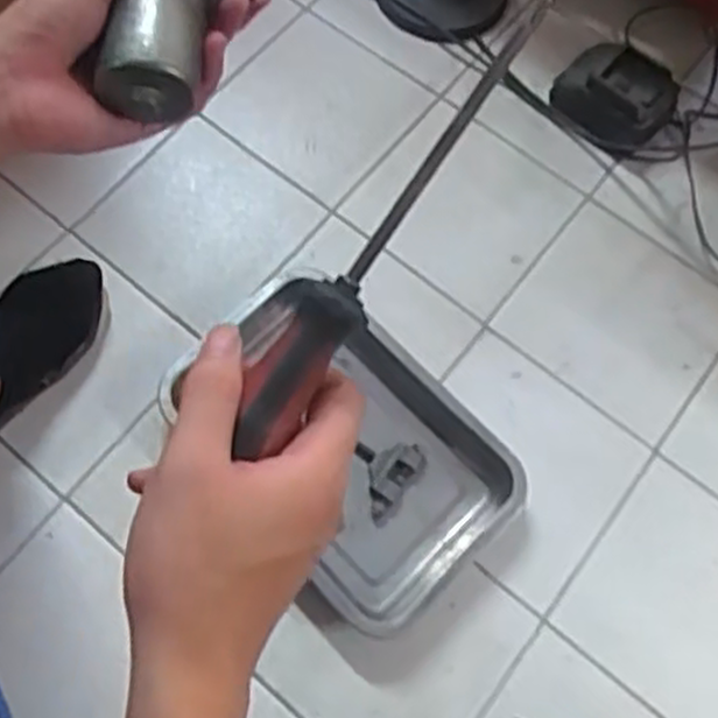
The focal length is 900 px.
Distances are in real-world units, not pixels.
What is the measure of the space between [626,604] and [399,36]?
0.63 meters

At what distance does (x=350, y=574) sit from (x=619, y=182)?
1.681 ft

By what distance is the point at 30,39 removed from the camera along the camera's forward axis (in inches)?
14.63

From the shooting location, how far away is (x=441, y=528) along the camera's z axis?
855 millimetres

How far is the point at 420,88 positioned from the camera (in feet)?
3.24

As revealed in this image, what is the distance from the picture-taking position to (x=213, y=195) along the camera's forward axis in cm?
92.7

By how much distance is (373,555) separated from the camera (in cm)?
83.6

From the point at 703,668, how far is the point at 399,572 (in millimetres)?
272

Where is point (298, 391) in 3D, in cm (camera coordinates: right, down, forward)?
(-2.2, 1.1, 33.3)

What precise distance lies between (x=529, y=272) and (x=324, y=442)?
0.65 m

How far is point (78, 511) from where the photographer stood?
32.48 inches

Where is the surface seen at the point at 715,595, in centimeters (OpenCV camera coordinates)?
(31.5, 20.7, 86.4)

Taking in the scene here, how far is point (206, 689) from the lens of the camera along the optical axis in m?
0.30

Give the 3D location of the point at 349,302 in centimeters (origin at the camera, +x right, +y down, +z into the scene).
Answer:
(-0.4, -2.1, 33.5)

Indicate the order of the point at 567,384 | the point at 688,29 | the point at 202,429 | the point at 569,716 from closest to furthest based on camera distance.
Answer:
1. the point at 202,429
2. the point at 569,716
3. the point at 567,384
4. the point at 688,29

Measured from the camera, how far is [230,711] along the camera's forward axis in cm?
31.0

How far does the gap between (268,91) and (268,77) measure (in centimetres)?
1.8

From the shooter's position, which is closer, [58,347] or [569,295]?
[58,347]

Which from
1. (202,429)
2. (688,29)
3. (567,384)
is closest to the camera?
(202,429)

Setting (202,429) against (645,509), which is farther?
(645,509)

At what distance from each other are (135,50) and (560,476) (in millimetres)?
631

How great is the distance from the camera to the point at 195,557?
30.3 cm

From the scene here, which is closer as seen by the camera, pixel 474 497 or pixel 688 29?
pixel 474 497
